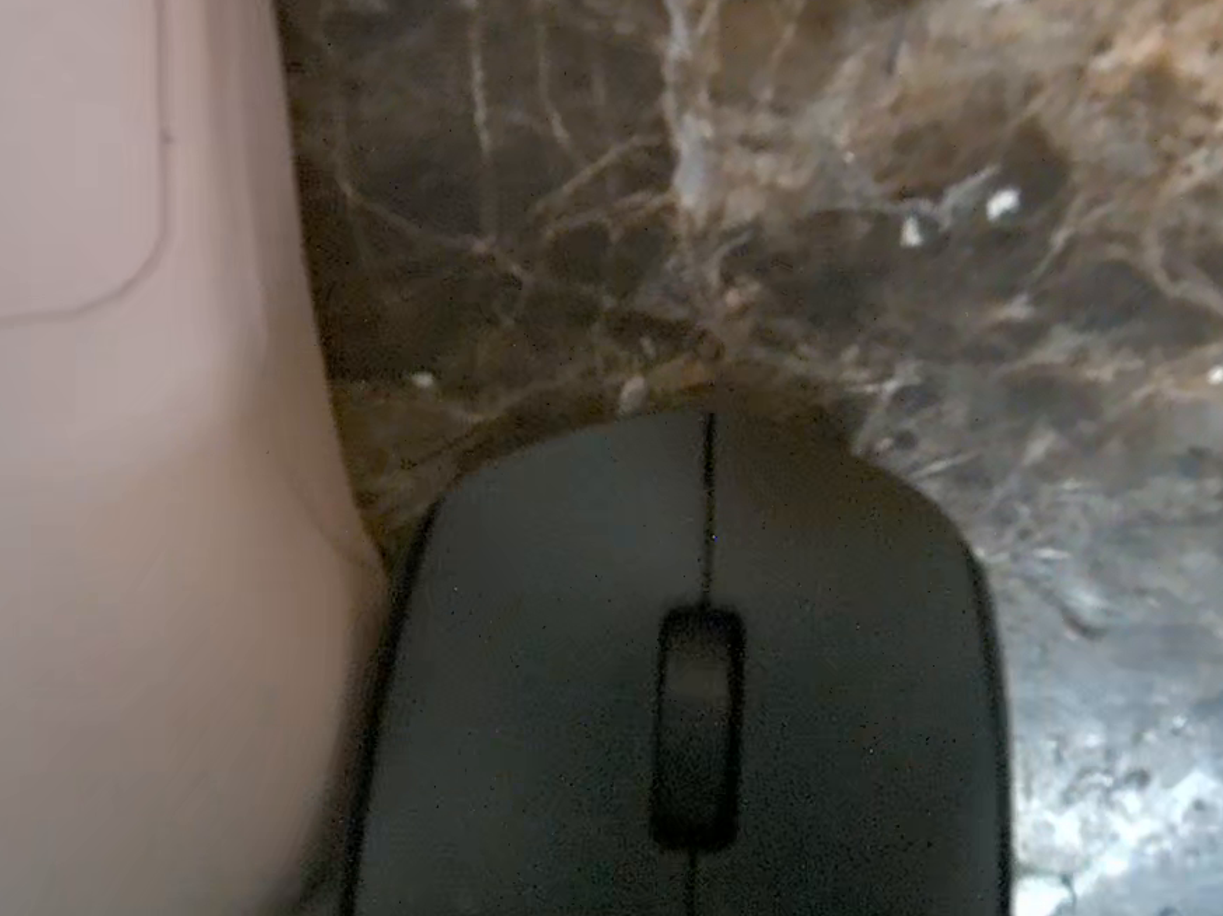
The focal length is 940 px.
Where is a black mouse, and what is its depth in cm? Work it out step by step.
Position in the image: (673, 898)
Opposite edges: (352, 850), (1007, 850)
Span in the image = 1007 - 352 = 655 px
True span ≈ 5.3 cm
Distance = focal length · true span / span in the image = 940 · 5.3 / 655 = 7.6 cm
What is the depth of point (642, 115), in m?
0.089
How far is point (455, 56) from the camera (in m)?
0.088
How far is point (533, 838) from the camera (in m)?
0.074
